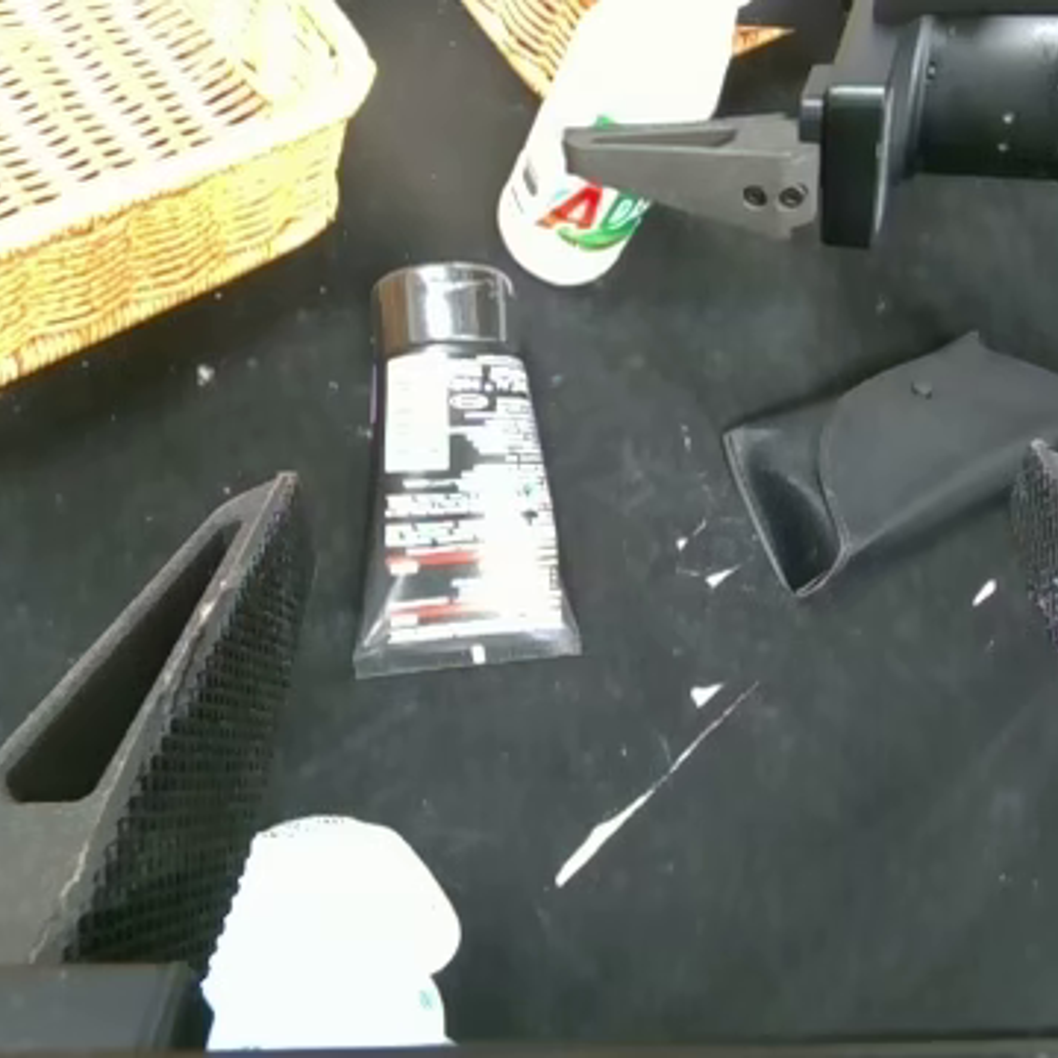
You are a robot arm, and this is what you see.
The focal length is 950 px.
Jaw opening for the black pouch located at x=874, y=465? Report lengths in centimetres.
6.5
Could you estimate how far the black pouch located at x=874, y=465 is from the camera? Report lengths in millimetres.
372
